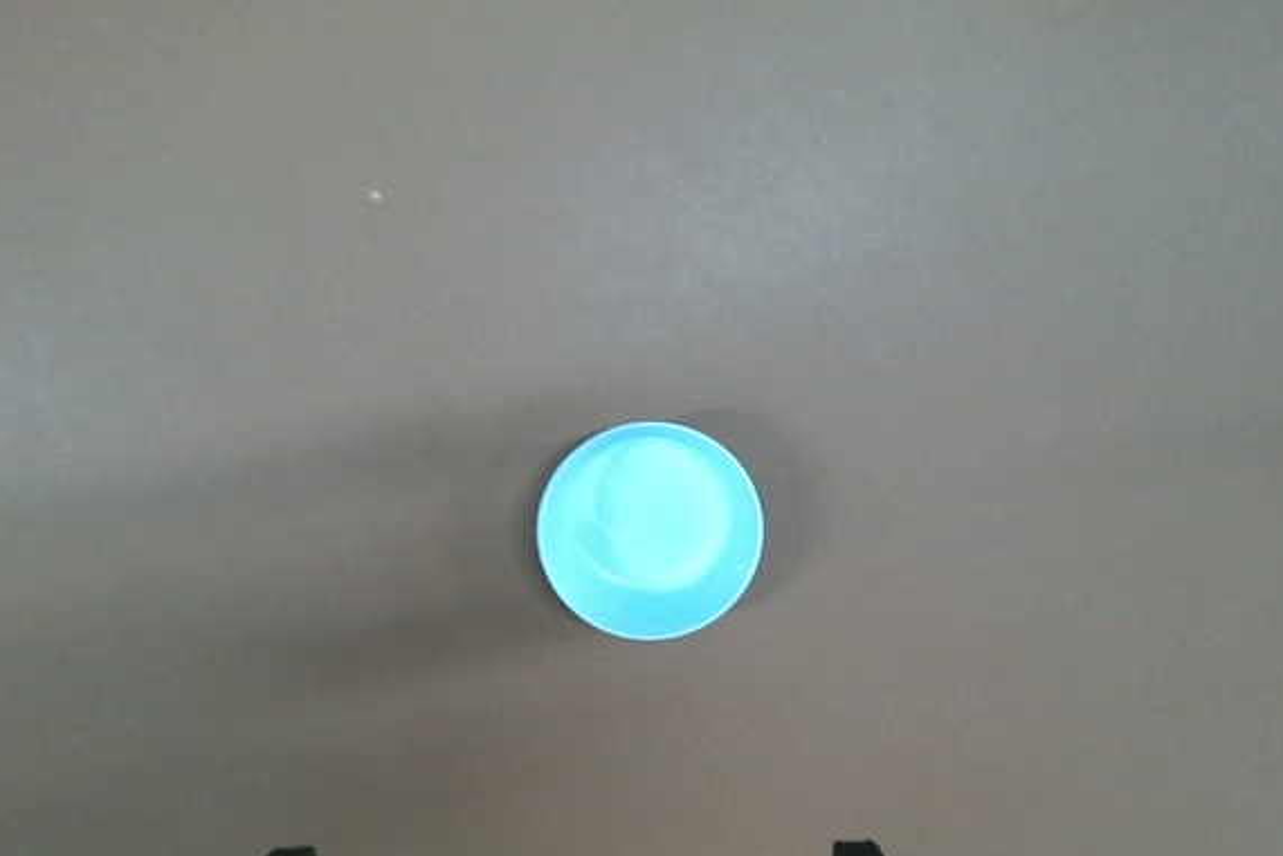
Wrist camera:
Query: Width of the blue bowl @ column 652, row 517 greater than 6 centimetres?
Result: Yes.
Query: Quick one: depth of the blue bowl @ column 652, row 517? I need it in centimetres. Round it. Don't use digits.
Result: Fifty centimetres.
